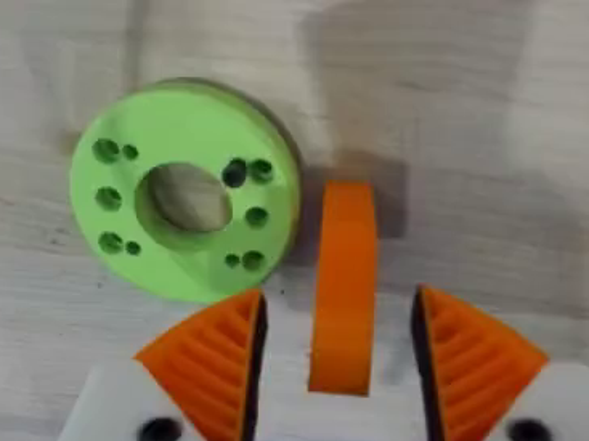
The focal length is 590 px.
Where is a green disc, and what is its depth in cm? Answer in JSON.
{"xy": [185, 121], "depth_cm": 21.1}
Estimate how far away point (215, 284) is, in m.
0.243
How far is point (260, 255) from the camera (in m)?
0.244
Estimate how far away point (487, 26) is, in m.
0.213
